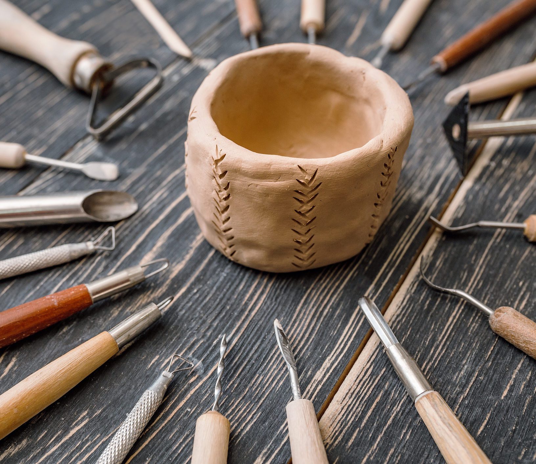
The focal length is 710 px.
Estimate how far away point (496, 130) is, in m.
0.34
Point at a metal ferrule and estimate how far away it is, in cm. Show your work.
Pixel: (115, 283)
Edge pixels: (89, 293), (143, 272)
Apparent size = sqrt((143 - 89)^2 + (293 - 272)^2) = 58 px
Real size ≈ 2.3 cm
Distance from the camera = focal length * real size / apparent size = 710 * 2.3 / 58 = 28.2 cm
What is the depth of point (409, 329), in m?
0.28
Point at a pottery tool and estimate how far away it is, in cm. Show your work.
Pixel: (213, 426)
Edge pixels: (208, 463), (224, 334)
Apparent size = sqrt((224 - 208)^2 + (463 - 334)^2) = 130 px
Real size ≈ 4.5 cm
Distance from the camera = focal length * real size / apparent size = 710 * 4.5 / 130 = 24.6 cm
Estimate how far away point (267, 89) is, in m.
0.30
